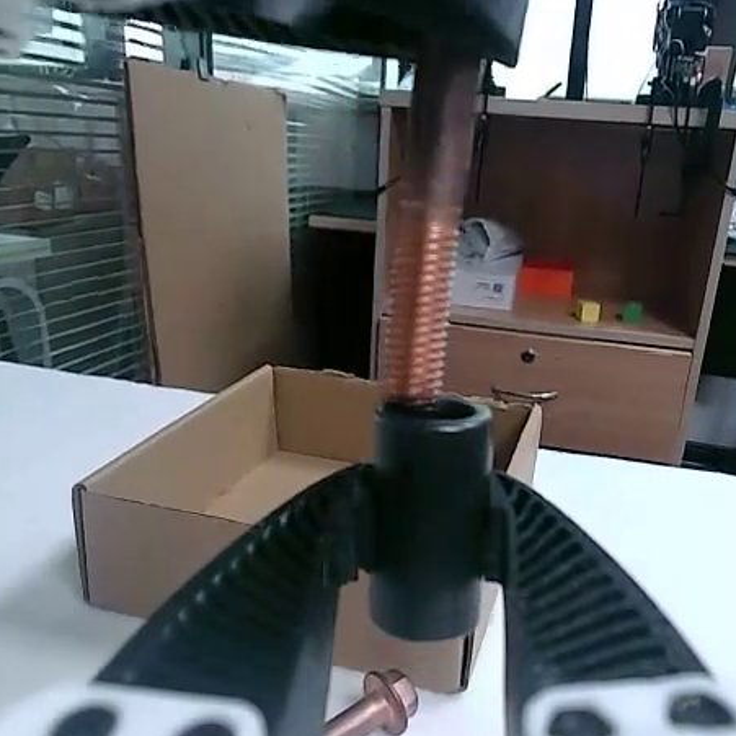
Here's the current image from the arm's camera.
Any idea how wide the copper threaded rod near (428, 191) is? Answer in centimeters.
1.0 cm
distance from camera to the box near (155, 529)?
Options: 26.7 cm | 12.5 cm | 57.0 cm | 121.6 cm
26.7 cm
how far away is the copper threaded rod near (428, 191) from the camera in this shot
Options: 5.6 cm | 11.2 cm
11.2 cm
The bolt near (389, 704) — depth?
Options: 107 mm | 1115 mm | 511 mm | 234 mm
234 mm
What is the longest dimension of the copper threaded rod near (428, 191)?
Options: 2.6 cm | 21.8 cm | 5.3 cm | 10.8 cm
5.3 cm
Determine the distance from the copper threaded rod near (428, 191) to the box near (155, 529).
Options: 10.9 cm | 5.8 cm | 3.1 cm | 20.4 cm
20.4 cm
